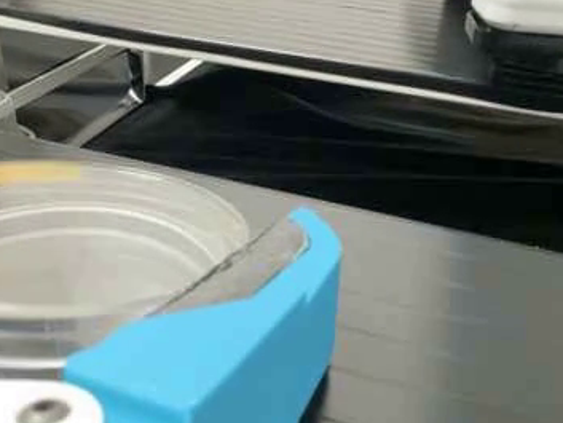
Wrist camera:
Operator: Is it the case that the surface at (227, 120) is closer to the camera than the surface at (452, 66)?
Robot: No
Operator: Which is farther from the spot the photo was taken from, the surface at (340, 64) or the surface at (128, 118)?
Robot: The surface at (128, 118)
Operator: Range to the surface at (123, 75)?
Robot: About 704 millimeters
Operator: Tell me if the surface at (131, 58) is nearer to the camera than 900 millimeters.
Robot: Yes
Operator: The surface at (456, 185) closer than 1200 millimeters to the lens?
Robot: Yes
